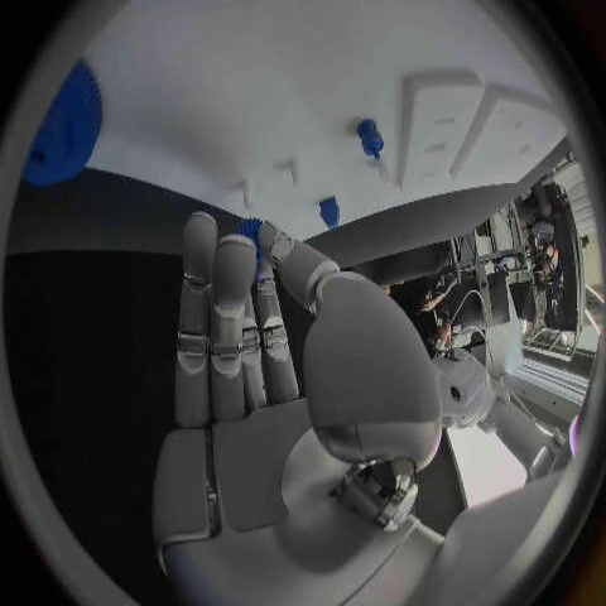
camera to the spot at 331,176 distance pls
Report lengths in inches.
5.1 in
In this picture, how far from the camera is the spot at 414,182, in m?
0.136 m
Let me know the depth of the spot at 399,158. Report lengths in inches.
4.3 in
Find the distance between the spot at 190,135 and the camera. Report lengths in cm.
6.4 cm
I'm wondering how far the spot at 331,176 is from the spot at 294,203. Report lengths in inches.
1.8 in
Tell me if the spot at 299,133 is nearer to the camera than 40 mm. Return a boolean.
false
